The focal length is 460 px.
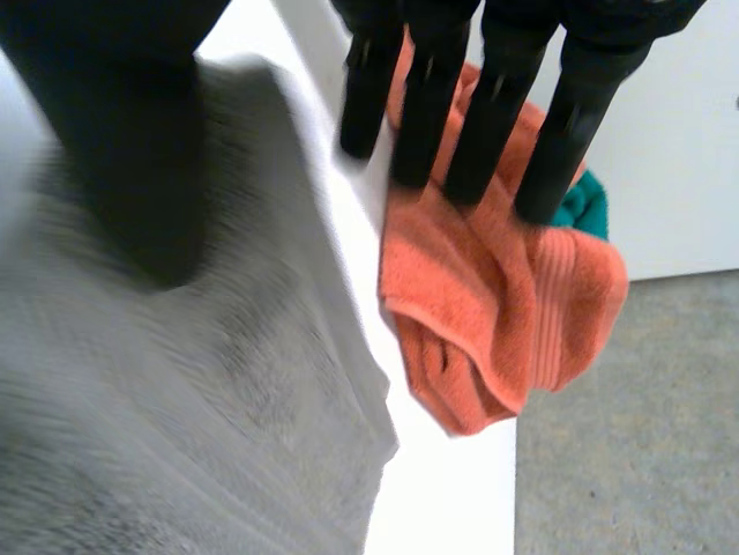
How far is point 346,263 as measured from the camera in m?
0.294
